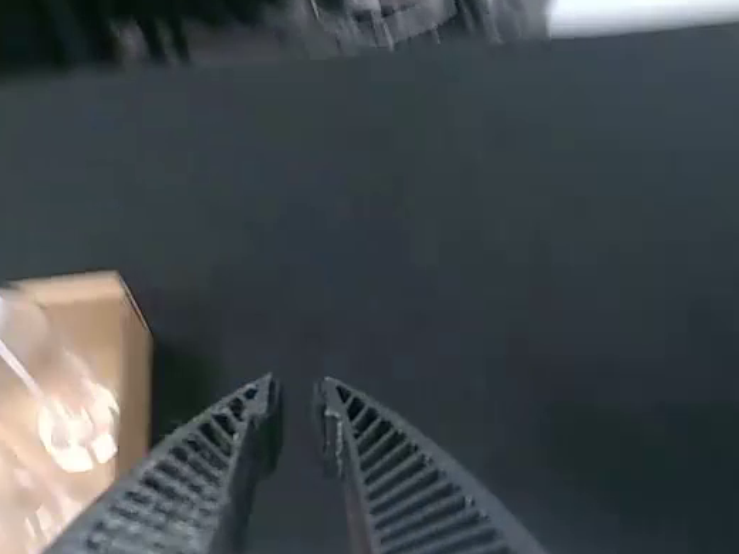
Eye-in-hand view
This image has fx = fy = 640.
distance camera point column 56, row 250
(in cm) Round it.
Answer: 34 cm.
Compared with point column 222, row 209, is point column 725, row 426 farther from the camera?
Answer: Nope.
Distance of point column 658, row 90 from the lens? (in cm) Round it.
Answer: 38 cm.
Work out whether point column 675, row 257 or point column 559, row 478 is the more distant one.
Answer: Point column 675, row 257.
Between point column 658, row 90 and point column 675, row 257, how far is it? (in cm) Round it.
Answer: 12 cm.
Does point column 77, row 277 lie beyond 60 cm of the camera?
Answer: Nope.
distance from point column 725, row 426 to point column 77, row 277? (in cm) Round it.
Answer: 31 cm.
